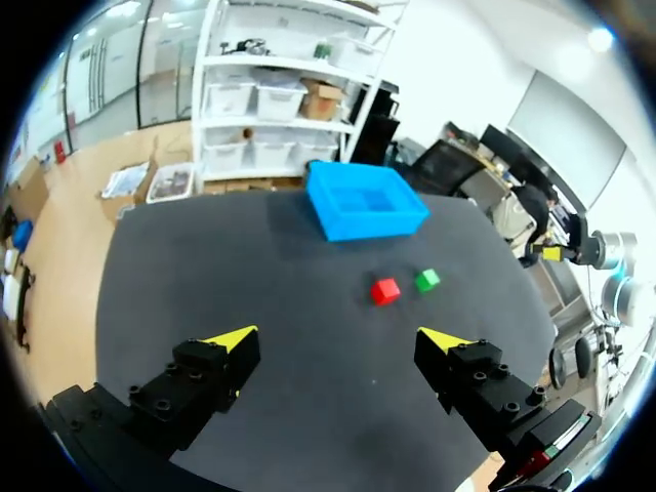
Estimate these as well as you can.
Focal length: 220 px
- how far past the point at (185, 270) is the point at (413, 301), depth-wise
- 103 millimeters
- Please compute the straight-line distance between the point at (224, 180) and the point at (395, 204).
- 1344 millimeters
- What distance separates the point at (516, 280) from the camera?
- 535 millimeters
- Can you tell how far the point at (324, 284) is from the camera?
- 330 millimeters
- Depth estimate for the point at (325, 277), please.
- 340 millimeters
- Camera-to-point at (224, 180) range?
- 1369 millimeters
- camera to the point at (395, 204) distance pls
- 518 millimeters
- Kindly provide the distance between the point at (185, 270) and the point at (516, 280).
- 866 millimeters
